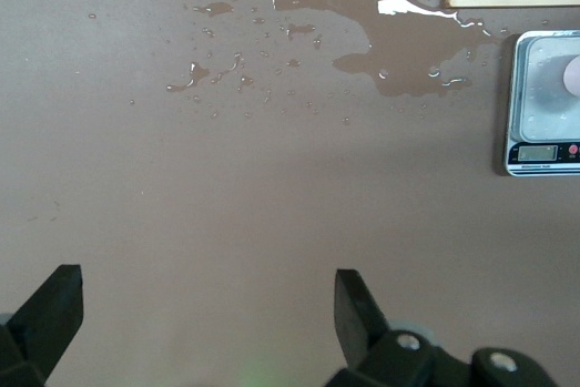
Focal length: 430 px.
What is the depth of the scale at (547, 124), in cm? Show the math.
Physical size ≈ 20.0 cm
Edges: (546, 31), (546, 174)
Apparent size = 174 − 31 = 143 px
Distance from the camera = focal length × physical size ÷ apparent size = 430 × 20.0 ÷ 143 = 60.1 cm
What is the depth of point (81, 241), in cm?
64.2
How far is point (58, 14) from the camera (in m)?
0.58
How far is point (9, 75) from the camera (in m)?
0.60
